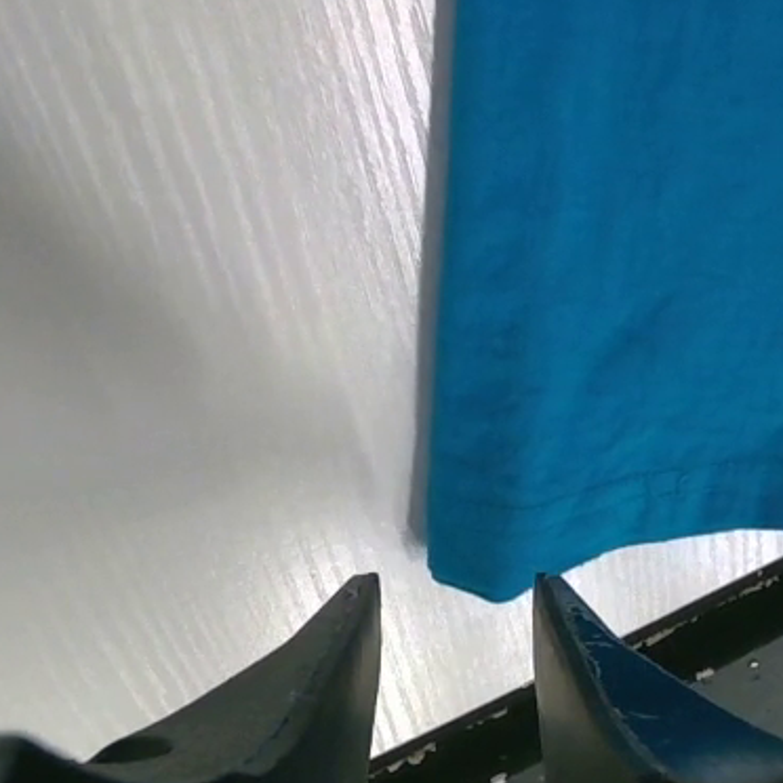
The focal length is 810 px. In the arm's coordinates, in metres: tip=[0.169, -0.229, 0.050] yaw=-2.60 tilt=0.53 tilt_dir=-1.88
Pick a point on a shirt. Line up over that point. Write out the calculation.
Shirt: at (689, 255)
Spot straight below the gripper: (383, 491)
Error right in the image ≈ 0.072 m
Error up in the image ≈ 0.046 m
Image right, in the arm's axes = (cos(yaw), sin(yaw)) = (cos(-2.60), sin(-2.60)) = (-0.857, -0.516)
Image up, in the arm's axes = (-sin(yaw), cos(yaw)) = (0.516, -0.857)
Move = error right × image right + error up × image up = 0.072 × (-0.857, -0.516) + 0.046 × (0.516, -0.857) = (-0.038, -0.077) m
Goal = tip + move = (0.169, -0.229) + (-0.038, -0.077) = (0.131, -0.306) m
Distance to move = √((-0.038)² + (-0.077)²) = 0.086 m
Lined up before the move (within 0.02 m)? 0.086 ≥ 0.02, so no
